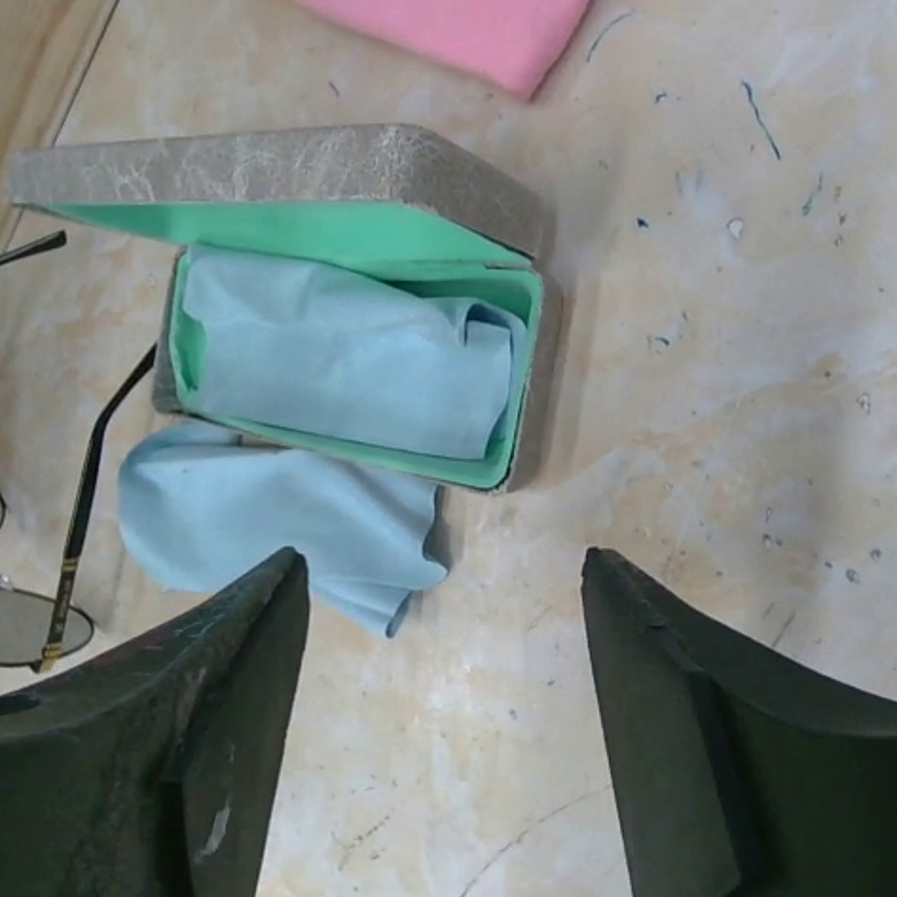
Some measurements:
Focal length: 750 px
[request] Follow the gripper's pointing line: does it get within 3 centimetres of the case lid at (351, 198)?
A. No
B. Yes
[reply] A
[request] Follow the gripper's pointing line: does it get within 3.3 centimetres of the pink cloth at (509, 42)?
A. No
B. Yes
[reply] A
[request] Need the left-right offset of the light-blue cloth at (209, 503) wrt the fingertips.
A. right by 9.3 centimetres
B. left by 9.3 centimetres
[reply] B
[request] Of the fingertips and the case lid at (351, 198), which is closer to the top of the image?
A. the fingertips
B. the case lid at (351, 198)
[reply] B
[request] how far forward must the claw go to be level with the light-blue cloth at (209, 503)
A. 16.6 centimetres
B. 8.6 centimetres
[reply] B
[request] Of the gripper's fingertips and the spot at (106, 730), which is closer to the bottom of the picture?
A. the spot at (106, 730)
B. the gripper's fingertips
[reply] A
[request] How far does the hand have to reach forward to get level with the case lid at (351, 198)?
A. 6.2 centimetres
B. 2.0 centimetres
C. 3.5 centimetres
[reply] A
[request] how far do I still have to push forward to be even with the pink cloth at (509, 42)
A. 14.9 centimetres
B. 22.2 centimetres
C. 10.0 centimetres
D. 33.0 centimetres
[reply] A
